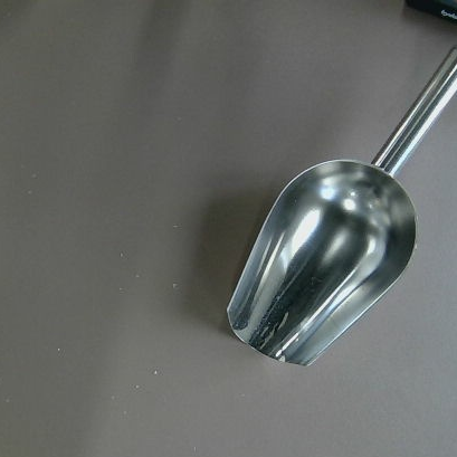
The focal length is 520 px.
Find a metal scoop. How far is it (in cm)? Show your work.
Pixel: (334, 245)
Opposite edges: (307, 169), (415, 226)
Span in pixels = sqrt((415 - 307)^2 + (226 - 169)^2) = 122 px
Actual span: about 7.9 cm
Depth = focal length * actual span / span in pixels = 520 * 7.9 / 122 = 33.7 cm
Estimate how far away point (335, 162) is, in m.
0.33
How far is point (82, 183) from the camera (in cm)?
36.6
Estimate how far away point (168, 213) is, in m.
0.37
